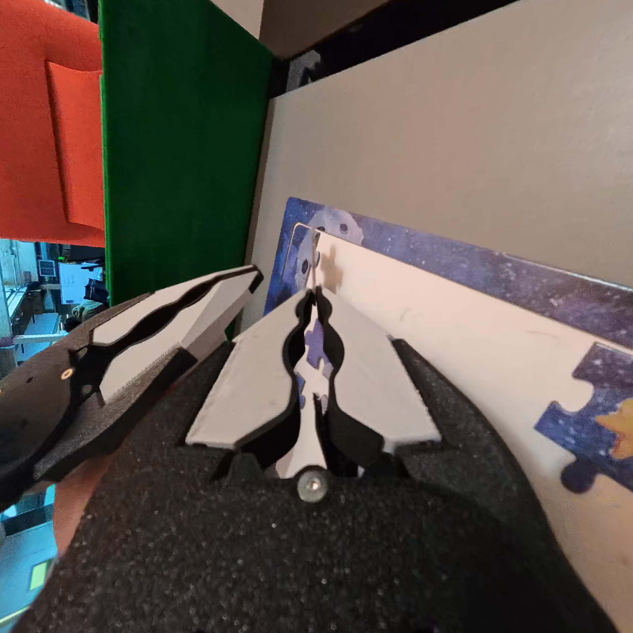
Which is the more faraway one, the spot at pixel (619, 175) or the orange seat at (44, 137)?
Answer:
the orange seat at (44, 137)
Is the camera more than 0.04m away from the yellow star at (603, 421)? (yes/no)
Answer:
yes
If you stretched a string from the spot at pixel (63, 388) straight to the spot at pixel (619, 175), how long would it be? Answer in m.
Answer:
0.220m
